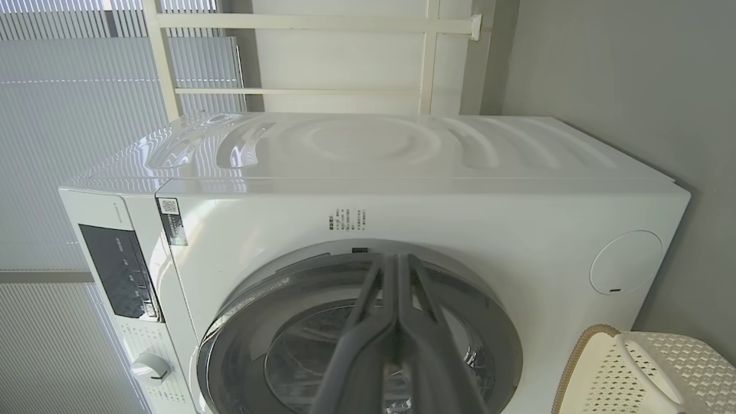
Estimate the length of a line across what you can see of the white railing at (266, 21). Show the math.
Physical size ≈ 86.3 cm
Edge pixels: (147, 24), (480, 17)
Apparent size = √((480 - 147)² + (24 - 17)²) = 333 px
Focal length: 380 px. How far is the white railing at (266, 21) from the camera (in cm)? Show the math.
Depth = focal length × physical size / apparent size = 380 × 86.3 / 333 = 98.5 cm
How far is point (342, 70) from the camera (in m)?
1.107
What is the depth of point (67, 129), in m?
1.142
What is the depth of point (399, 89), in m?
1.134
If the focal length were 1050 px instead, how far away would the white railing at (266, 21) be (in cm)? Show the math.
Depth = focal length × physical size / apparent size = 1050 × 86.3 / 333 = 272.1 cm
